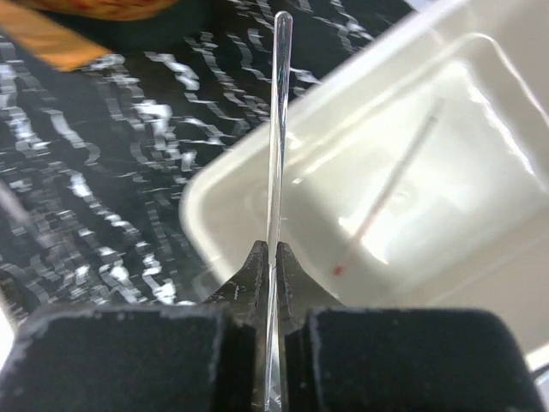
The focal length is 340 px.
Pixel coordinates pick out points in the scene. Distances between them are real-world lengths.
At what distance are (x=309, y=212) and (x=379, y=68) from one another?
6.87 inches

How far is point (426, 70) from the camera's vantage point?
32.1 centimetres

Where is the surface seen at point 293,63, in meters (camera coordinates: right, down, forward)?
(0.016, -0.151, 0.344)

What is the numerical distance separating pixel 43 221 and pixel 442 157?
45.4 cm

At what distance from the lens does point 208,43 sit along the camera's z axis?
0.355m

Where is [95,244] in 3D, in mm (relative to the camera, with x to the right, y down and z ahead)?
(-214, 40, 391)

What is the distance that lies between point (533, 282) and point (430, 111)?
0.176 m

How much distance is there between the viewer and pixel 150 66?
1.199 feet

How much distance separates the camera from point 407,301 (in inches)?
13.19

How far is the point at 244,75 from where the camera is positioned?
0.352m

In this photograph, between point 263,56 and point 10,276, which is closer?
point 263,56

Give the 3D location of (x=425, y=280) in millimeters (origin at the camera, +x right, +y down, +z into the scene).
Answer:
(151, 72, 340)

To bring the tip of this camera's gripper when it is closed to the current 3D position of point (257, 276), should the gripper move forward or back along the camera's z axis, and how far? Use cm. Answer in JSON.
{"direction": "back", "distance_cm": 4.7}

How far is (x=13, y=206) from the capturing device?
1.320 feet

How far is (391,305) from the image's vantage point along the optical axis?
343mm

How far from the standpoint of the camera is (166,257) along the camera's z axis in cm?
38.0

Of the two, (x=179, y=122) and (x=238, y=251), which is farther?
(x=179, y=122)

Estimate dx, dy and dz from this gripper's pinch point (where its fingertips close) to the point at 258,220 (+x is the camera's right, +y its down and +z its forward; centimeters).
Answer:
(-1.7, -0.9, 17.8)

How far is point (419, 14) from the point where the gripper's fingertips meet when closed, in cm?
16.1

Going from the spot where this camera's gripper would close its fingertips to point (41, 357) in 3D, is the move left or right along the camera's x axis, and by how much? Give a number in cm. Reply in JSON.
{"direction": "left", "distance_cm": 2.0}

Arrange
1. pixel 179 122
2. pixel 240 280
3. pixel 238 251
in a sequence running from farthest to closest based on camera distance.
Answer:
pixel 179 122
pixel 238 251
pixel 240 280

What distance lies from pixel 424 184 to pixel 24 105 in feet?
1.502

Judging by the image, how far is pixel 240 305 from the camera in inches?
3.20

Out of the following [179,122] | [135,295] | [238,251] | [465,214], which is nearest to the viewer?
[238,251]

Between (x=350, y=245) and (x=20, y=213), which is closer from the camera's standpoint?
(x=350, y=245)

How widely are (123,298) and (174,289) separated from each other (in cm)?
6.6

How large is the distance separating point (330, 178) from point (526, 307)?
194mm
